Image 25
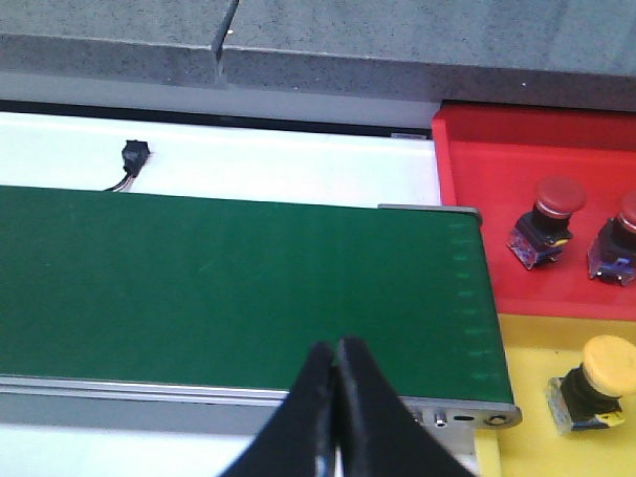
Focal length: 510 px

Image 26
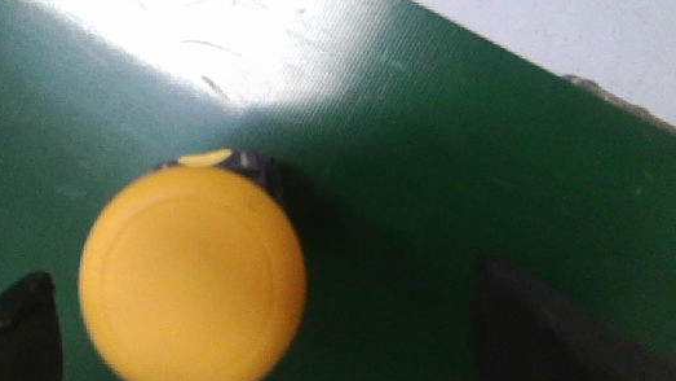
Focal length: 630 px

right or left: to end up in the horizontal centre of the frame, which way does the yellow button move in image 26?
Right.
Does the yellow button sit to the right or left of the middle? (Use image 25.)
Right.
